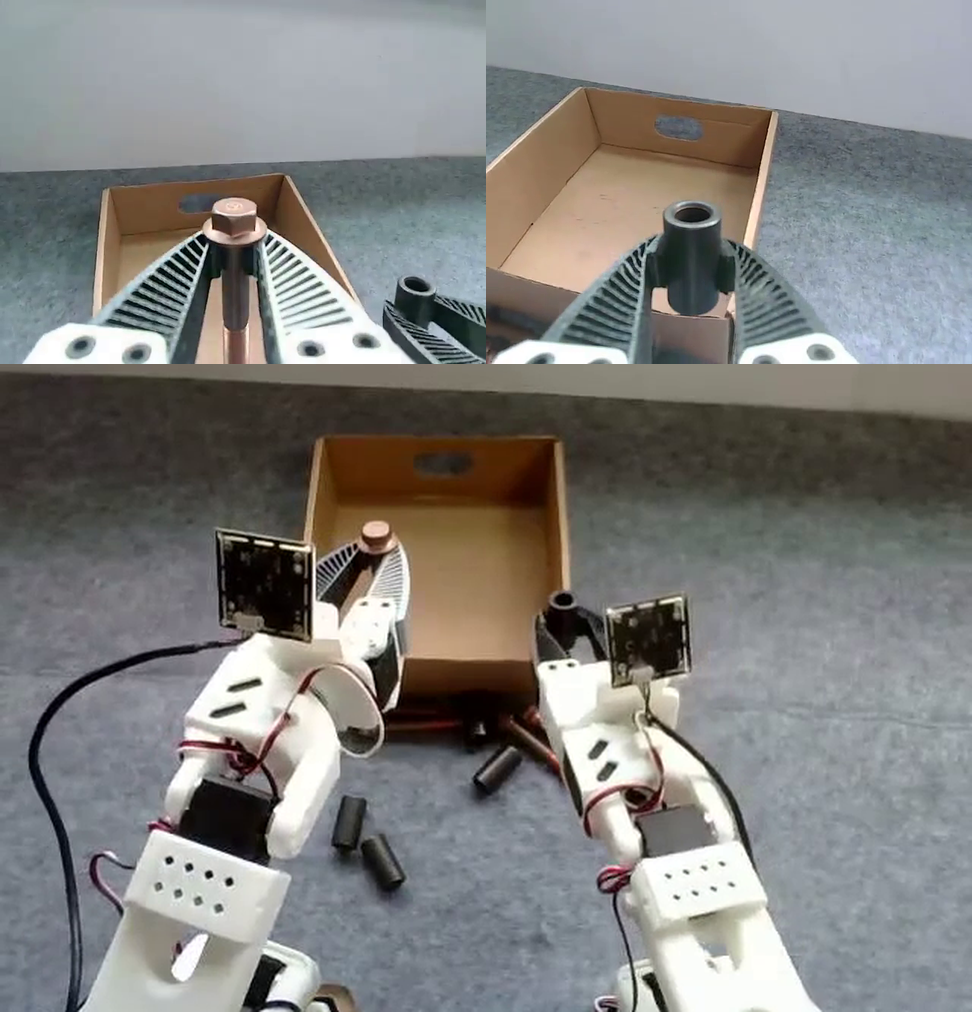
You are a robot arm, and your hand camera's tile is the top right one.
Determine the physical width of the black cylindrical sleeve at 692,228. ~2 centimeters
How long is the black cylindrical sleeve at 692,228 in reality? ~4 centimeters
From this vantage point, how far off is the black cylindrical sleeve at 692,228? ~10 centimeters
